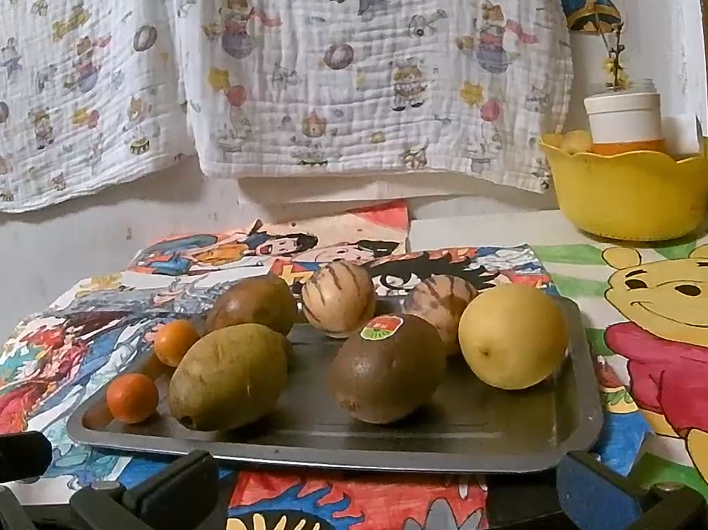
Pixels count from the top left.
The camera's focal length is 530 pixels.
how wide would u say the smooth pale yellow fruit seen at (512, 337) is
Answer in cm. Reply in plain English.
The physical width of the smooth pale yellow fruit seen at (512, 337) comes out to 5.5 centimeters.

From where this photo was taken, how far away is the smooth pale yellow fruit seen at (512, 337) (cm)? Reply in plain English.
By my estimate, the smooth pale yellow fruit seen at (512, 337) is 25.0 centimeters from the camera.

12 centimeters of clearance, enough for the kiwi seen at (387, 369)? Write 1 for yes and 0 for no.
1

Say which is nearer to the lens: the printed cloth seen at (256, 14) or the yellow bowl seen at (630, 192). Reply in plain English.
Comparing the printed cloth seen at (256, 14) and the yellow bowl seen at (630, 192), the smaller distance from the camera belongs to the yellow bowl.

